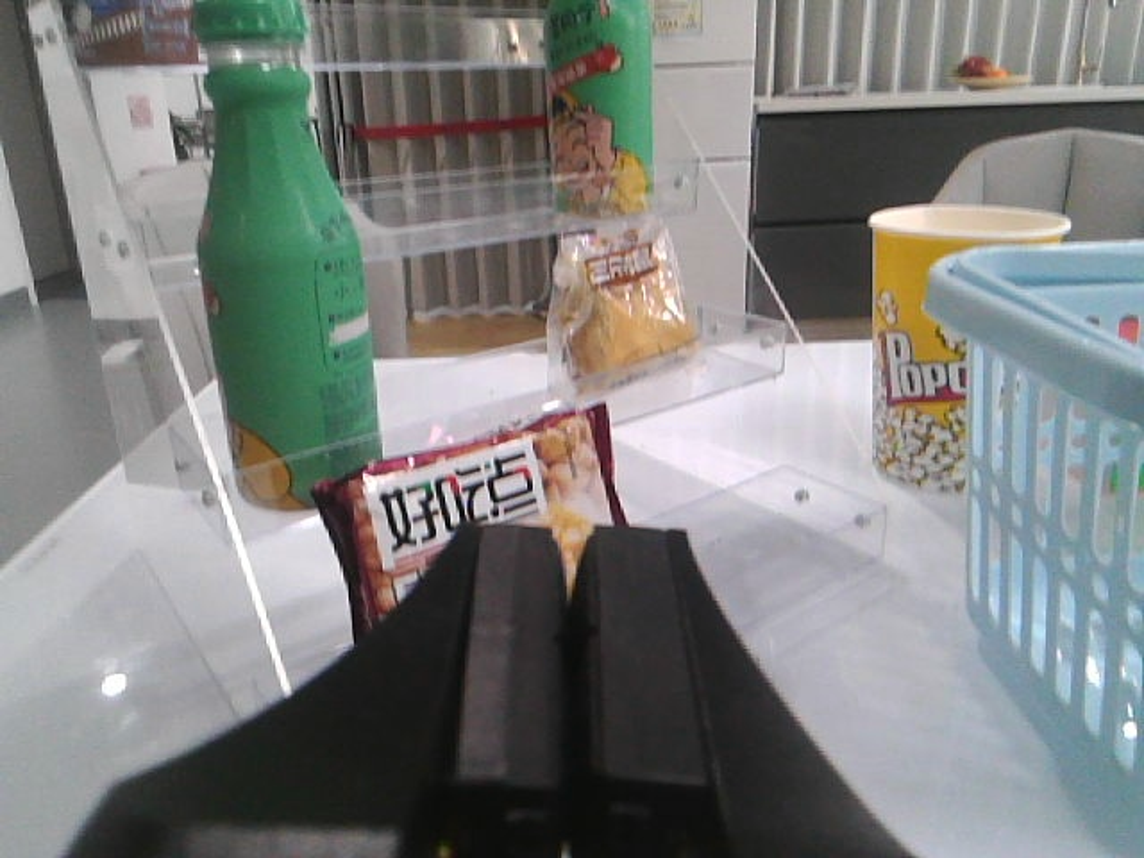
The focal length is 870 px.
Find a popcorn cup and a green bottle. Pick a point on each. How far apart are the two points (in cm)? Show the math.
Popcorn cup: pixel (919, 356), depth: about 57.2 cm
Green bottle: pixel (279, 249), depth: about 34.5 cm
Gap across the image: about 34.2 cm
Depth gap = 57.2 - 34.5 = 22.7 cm
Total distance = sqrt(gap across the image^2 + depth gap^2) = sqrt(34.2^2 + 22.7^2) = 41.0 cm
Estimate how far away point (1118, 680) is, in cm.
31.9
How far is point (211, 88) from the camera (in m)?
0.338
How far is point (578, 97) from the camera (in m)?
0.519
